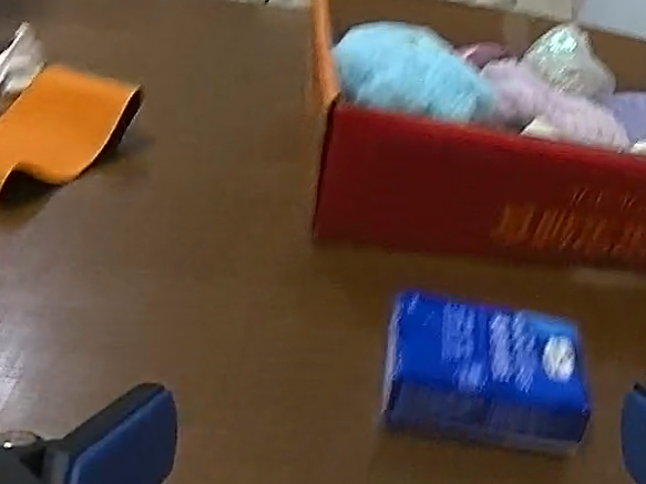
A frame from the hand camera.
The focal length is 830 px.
- Does dragging the red cardboard box seen at (584, 218) leftward take it away from the middle of the image?
= no
- Was the camera aimed too far right to have the blue tissue pack seen at (486, 373) centred?
= no
- Does the blue tissue pack seen at (486, 373) appear somewhere other than left of the photo's centre?
= yes
